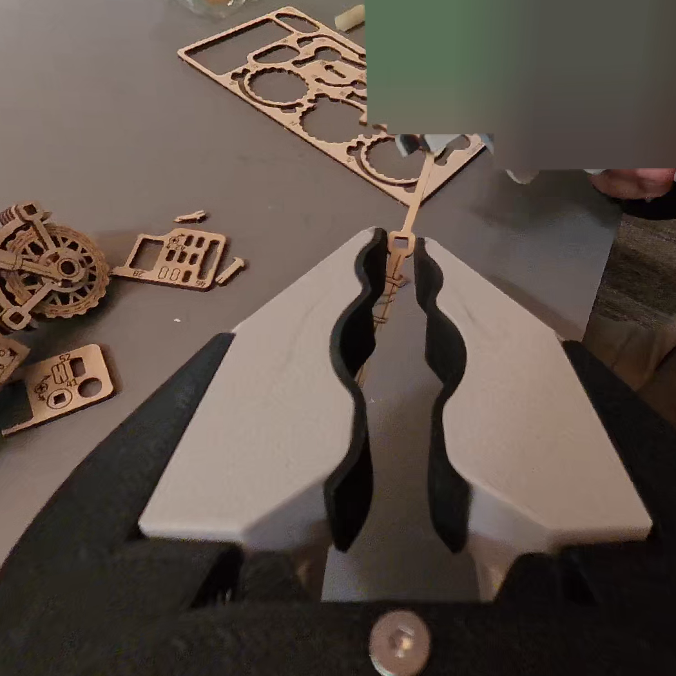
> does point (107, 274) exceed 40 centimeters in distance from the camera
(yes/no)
no
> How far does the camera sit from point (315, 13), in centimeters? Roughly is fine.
Somewhere near 33 centimeters.
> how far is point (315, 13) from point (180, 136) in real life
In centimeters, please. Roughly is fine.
~15 centimeters
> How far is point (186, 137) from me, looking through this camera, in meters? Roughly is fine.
Its depth is about 0.26 meters.
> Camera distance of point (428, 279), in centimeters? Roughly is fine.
Point (428, 279) sits about 12 centimeters away.
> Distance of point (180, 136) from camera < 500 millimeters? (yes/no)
yes
